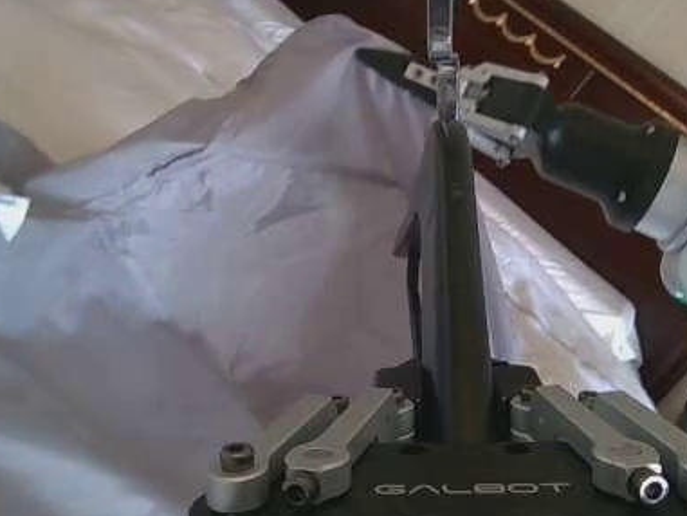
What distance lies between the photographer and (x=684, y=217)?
0.379 metres

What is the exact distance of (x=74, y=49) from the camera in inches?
32.13

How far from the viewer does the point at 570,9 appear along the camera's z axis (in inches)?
75.43

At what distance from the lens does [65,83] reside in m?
0.735

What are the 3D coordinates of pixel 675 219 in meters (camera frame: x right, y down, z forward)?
(0.186, -0.021, 0.381)

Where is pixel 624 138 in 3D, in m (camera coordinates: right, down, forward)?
(0.160, -0.068, 0.389)

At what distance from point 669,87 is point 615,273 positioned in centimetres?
51.4

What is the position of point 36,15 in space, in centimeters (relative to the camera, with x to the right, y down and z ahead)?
(-34.6, -27.6, 82.4)

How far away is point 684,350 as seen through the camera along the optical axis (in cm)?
175.5

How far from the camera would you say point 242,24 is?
144.1cm

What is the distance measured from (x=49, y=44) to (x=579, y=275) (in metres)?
1.206

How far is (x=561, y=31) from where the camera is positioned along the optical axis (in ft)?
6.316

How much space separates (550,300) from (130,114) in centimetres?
69.7

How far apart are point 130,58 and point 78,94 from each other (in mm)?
199

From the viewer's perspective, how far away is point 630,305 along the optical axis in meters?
1.727

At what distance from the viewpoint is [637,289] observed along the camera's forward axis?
1.819 metres
